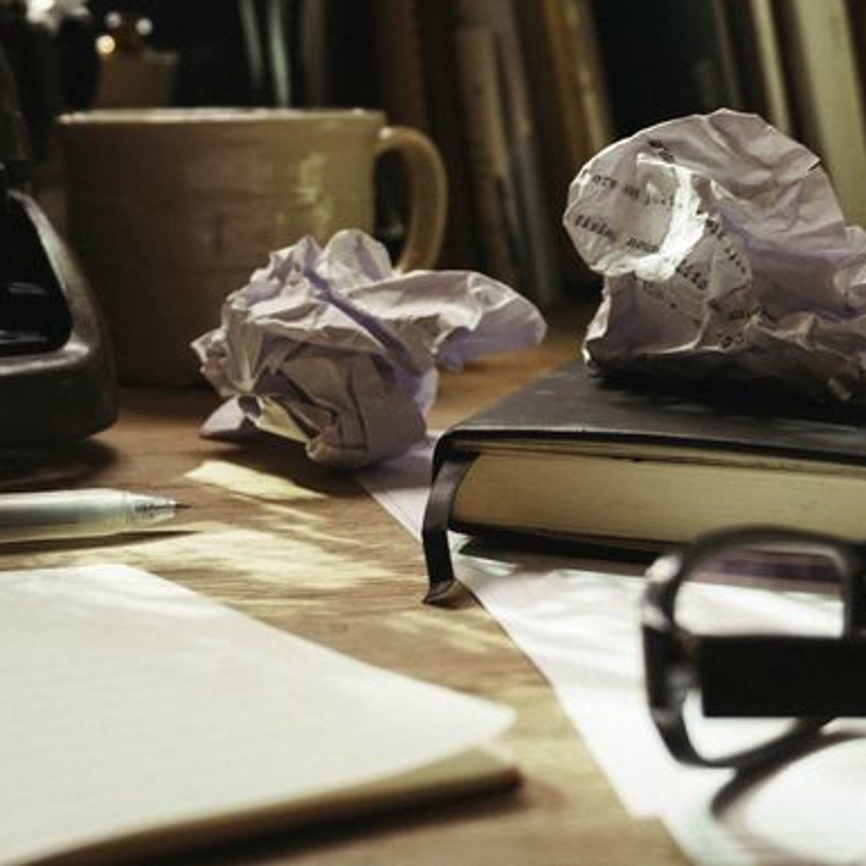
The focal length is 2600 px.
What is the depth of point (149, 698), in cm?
51.7
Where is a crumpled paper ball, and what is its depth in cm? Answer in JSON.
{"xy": [734, 264], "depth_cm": 63.4}
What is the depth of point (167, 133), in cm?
79.7
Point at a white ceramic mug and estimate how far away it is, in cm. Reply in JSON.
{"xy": [221, 212], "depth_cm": 80.0}
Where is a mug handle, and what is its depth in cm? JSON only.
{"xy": [419, 194], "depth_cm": 83.5}
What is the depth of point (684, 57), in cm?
90.4
